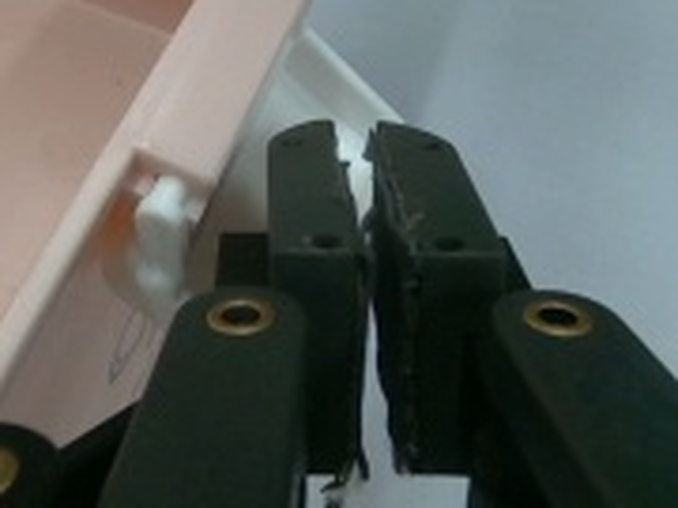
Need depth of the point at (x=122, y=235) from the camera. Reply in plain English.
That's 3 inches.

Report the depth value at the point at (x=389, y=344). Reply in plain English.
That's 4 inches.

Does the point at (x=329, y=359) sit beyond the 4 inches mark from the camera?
no

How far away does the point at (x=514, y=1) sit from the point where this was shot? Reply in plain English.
Close to 11 inches.

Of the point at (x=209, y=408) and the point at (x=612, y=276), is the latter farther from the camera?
yes

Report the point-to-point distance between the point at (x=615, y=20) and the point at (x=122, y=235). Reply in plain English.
My estimate is 10 inches.

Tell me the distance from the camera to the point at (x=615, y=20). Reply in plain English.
Somewhere near 11 inches.

